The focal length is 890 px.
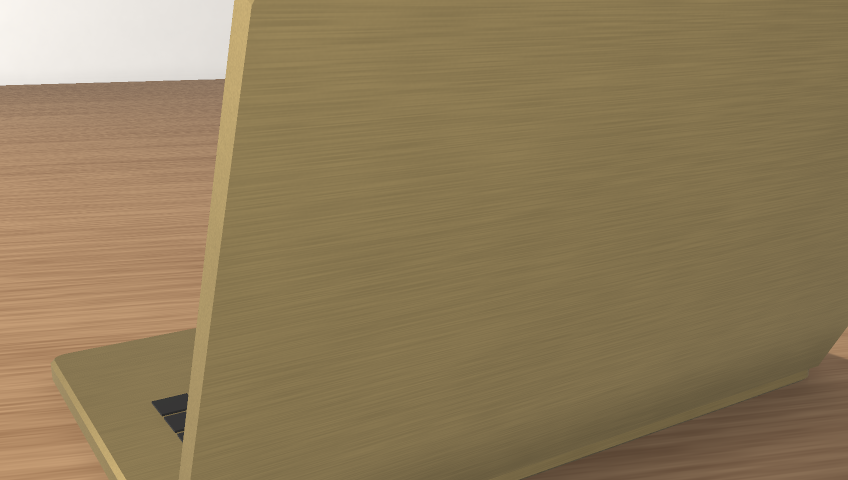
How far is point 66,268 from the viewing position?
661 mm

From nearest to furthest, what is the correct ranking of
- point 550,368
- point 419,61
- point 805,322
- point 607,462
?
point 419,61 < point 550,368 < point 607,462 < point 805,322

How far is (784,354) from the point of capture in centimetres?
40.6

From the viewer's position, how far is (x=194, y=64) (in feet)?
8.680

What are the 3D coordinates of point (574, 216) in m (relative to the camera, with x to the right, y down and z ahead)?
(0.042, -0.007, 0.250)

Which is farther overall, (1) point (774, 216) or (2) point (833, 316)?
(2) point (833, 316)

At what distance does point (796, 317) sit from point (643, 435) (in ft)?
0.274

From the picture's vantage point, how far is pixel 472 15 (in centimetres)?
18.4

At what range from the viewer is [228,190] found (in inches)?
7.20

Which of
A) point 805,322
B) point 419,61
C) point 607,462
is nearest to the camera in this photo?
point 419,61

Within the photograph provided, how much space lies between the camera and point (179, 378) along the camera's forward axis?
16.73 inches

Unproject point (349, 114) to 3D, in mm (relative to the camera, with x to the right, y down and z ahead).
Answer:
(-15, -26, 185)

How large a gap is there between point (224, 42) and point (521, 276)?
8.336 ft

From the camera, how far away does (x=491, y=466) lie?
33.1cm

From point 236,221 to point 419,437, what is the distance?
5.02 inches

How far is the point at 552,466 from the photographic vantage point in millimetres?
356

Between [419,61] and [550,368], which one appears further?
[550,368]

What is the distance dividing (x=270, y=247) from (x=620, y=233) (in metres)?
0.116

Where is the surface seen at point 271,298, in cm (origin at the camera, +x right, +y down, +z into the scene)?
(-3.6, 1.4, 21.1)

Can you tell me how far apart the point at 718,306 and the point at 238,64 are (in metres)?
0.232

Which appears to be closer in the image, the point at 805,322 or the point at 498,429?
the point at 498,429

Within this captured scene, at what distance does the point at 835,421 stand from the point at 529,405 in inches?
6.66

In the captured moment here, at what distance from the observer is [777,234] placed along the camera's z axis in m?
0.321
